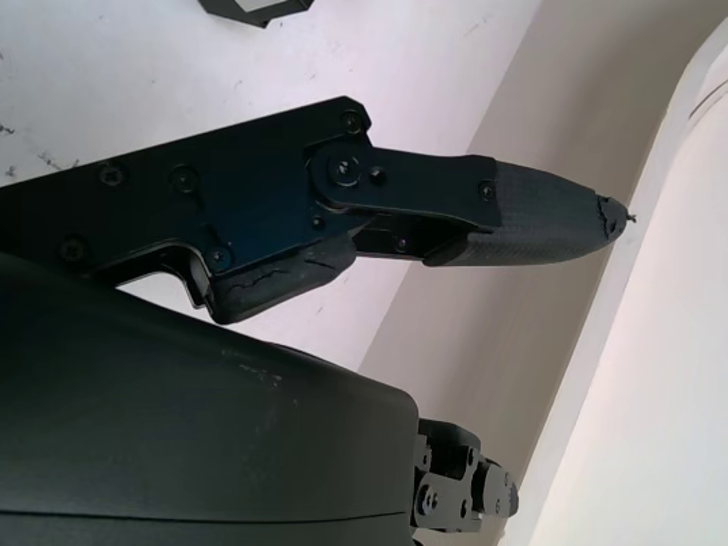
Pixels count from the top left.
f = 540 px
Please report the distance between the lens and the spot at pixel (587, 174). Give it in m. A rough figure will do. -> roughly 1.05 meters
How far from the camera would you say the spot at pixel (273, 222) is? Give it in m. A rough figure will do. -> roughly 0.09 meters
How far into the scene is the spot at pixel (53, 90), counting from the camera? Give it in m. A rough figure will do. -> roughly 0.22 meters
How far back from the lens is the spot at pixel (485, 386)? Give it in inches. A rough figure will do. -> roughly 35 inches
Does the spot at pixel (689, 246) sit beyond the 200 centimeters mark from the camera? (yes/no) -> no
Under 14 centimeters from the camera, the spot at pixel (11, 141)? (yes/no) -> no
